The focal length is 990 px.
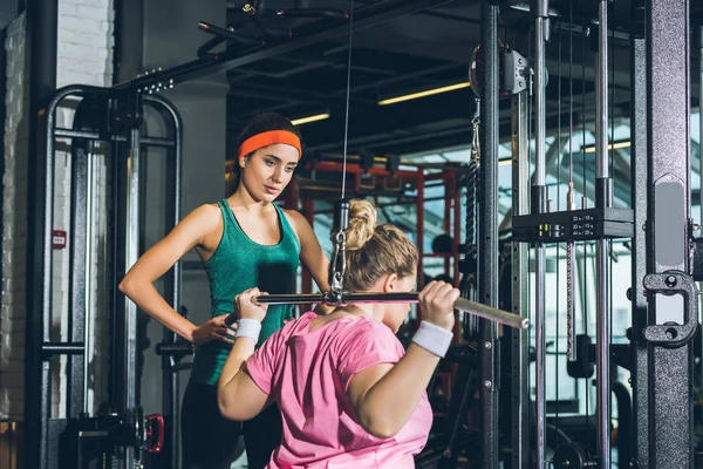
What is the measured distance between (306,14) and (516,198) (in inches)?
44.0

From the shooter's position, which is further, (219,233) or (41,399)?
(41,399)

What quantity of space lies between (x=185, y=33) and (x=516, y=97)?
266 cm

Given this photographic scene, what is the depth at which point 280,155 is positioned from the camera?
2.87m

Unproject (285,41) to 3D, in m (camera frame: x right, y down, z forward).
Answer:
(-0.23, -0.68, 3.46)

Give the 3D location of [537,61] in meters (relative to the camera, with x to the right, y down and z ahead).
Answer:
(0.45, -0.42, 2.39)

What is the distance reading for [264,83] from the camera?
10.0 meters

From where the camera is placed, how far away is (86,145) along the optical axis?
4523mm

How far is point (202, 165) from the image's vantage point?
4938 mm

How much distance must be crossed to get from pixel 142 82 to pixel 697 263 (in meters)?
2.71

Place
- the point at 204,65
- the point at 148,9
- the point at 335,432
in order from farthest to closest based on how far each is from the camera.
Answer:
the point at 148,9, the point at 204,65, the point at 335,432

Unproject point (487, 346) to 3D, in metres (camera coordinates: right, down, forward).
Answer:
(0.35, 0.28, 2.51)

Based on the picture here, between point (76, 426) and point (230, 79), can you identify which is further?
point (230, 79)

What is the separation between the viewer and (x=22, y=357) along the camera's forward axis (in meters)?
4.73

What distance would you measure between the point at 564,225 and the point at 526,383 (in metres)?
0.69

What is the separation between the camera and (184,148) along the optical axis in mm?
4906

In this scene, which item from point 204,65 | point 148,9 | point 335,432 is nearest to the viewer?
point 335,432

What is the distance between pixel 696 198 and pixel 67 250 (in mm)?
10573

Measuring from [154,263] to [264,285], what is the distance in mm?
337

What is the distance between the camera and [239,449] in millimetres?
5871

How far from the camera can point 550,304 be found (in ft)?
44.8

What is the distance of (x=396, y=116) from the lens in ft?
35.4

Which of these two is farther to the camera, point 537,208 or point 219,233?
point 219,233
